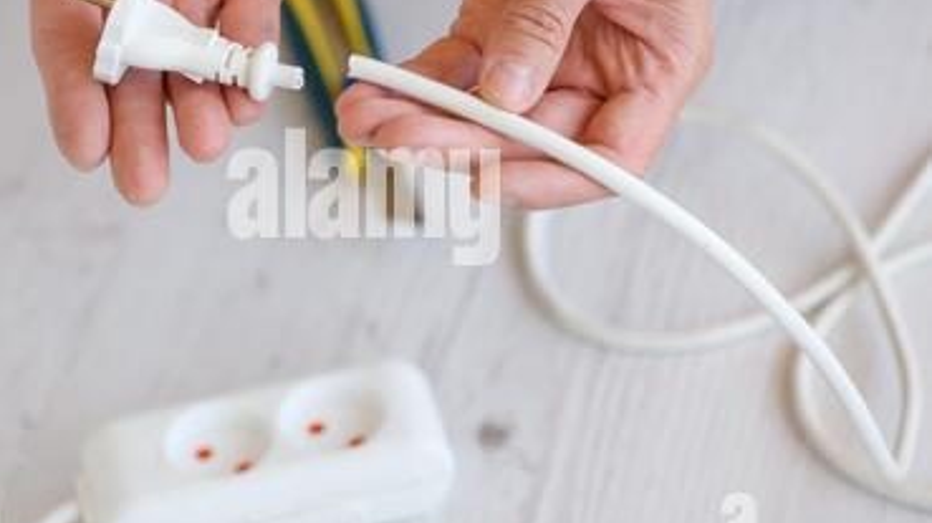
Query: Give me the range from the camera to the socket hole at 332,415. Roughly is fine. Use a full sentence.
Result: The distance between the camera and the socket hole at 332,415 comes out to 33 inches.
